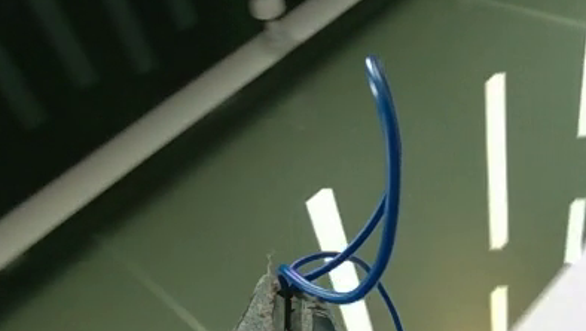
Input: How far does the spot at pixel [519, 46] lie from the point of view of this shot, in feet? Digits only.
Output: 5.4
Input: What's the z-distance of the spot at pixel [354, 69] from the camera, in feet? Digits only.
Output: 5.5
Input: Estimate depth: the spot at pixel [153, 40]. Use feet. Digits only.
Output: 5.3
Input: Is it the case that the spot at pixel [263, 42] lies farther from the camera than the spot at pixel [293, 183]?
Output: yes
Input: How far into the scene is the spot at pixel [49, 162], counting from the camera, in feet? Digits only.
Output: 5.0
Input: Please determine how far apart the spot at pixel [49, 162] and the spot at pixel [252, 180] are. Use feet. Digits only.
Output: 1.6
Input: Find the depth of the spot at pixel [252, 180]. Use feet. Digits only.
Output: 4.8
